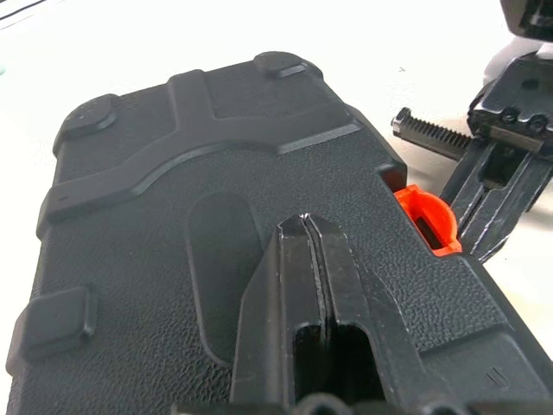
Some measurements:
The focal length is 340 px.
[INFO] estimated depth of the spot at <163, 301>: 10.0 centimetres
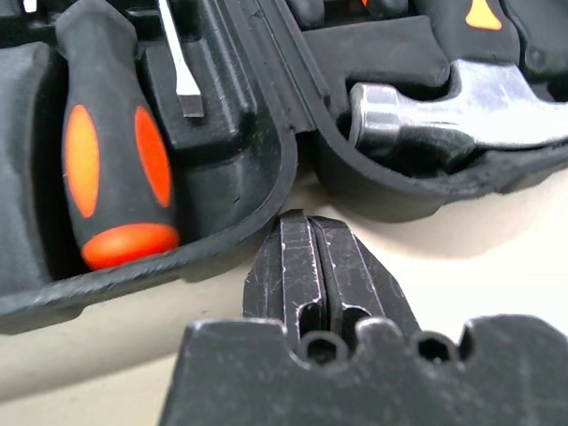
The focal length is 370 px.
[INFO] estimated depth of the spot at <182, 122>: 11.8 centimetres
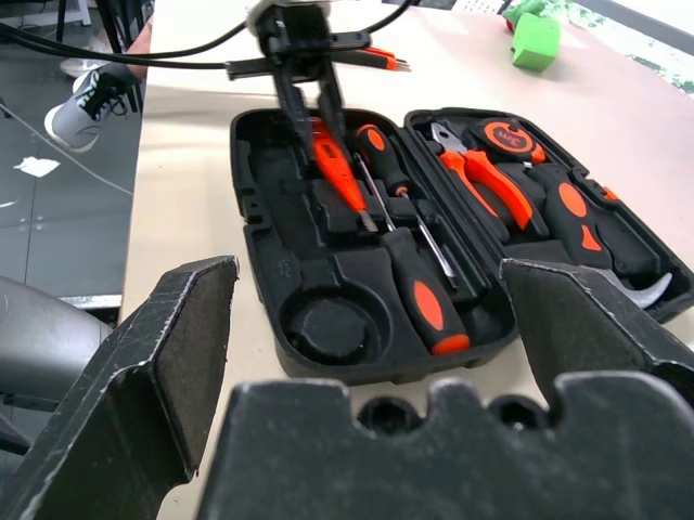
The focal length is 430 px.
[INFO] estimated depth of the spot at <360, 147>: 34.8 centimetres
